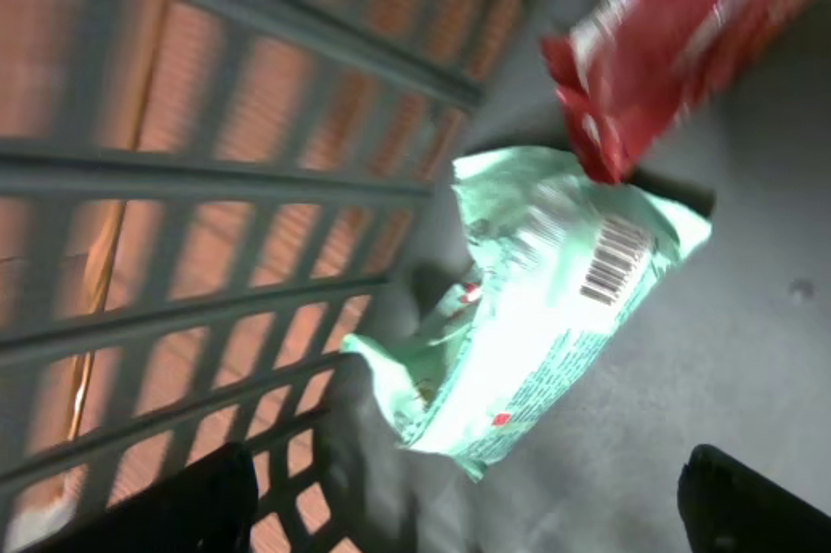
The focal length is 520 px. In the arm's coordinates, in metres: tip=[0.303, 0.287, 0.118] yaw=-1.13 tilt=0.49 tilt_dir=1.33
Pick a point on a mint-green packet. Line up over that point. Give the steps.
Mint-green packet: pixel (549, 313)
Spot straight below the gripper: (541, 377)
Error right in the picture ≈ 0.001 m
Error up in the picture ≈ 0.019 m
Picture right, in the arm's axes = (cos(yaw), sin(yaw)) = (cos(-1.13), sin(-1.13)) = (0.427, -0.904)
Picture up, in the arm's axes = (-sin(yaw), cos(yaw)) = (0.904, 0.427)
Move = error right * picture right + error up * picture up = 0.001 * (0.427, -0.904) + 0.019 * (0.904, 0.427) = (0.018, 0.007) m
Goal = tip + move = (0.303, 0.287) + (0.018, 0.007) = (0.321, 0.294) m
Length of the move = sqrt(0.018^2 + 0.007^2) = 0.019 m
Lined up before the move (within 0.02 m)? 0.019 < 0.02, so yes
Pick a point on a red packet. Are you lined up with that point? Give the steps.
Red packet: pixel (652, 64)
Spot straight below the gripper: (541, 377)
Error right in the picture ≈ 0.024 m
Error up in the picture ≈ 0.087 m
Picture right, in the arm's axes = (cos(yaw), sin(yaw)) = (cos(-1.13), sin(-1.13)) = (0.427, -0.904)
Picture up, in the arm's axes = (-sin(yaw), cos(yaw)) = (0.904, 0.427)
Move = error right * picture right + error up * picture up = 0.024 * (0.427, -0.904) + 0.087 * (0.904, 0.427) = (0.089, 0.015) m
Goal = tip + move = (0.303, 0.287) + (0.089, 0.015) = (0.392, 0.302) m
Length of the move = sqrt(0.089^2 + 0.015^2) = 0.090 m
Lined up (within 0.02 m)? 0.090 >= 0.02, so no
